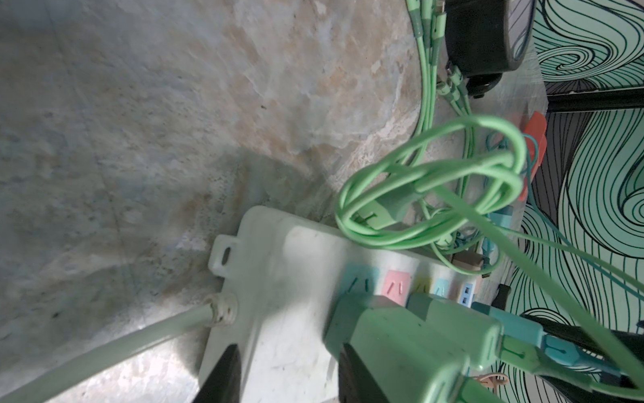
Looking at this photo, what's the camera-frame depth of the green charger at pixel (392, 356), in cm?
About 10.3 cm.
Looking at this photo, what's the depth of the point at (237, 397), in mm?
About 83 mm.
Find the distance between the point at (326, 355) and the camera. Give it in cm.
About 12.8 cm.
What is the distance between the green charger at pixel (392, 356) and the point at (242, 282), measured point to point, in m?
About 0.061 m.
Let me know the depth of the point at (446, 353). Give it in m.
About 0.109 m.
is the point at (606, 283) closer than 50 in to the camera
Yes.
